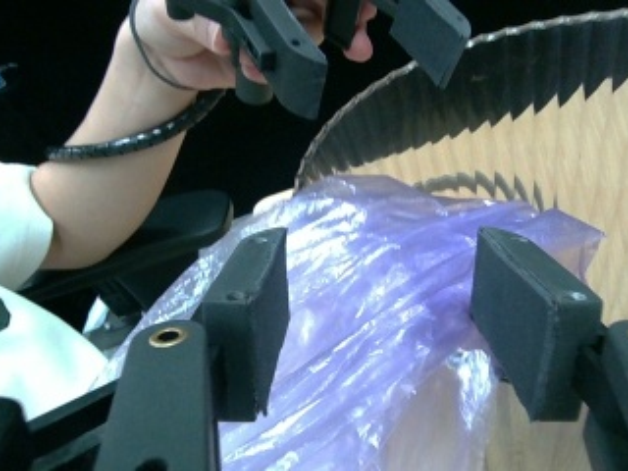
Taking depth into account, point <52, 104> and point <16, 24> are 0.201 meters apart.
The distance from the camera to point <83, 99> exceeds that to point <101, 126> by 0.873 meters.
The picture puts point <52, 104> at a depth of 1.194 meters.
